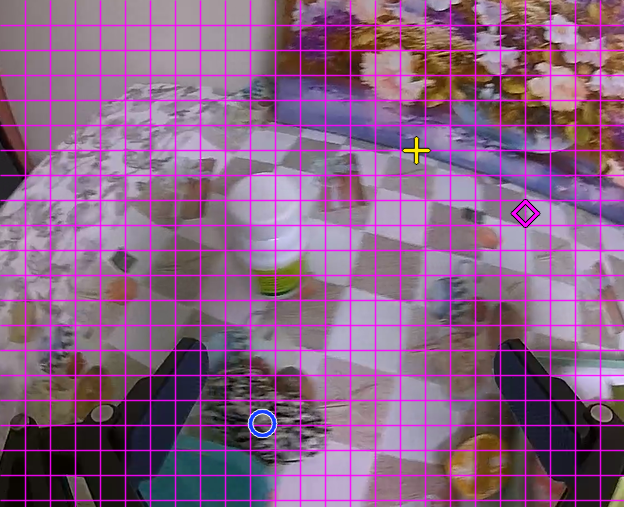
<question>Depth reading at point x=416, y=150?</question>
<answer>Roughly 40.8 centimetres</answer>
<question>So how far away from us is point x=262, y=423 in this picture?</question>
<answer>Roughly 19.7 centimetres</answer>
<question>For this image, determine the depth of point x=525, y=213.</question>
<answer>Roughly 34.8 centimetres</answer>
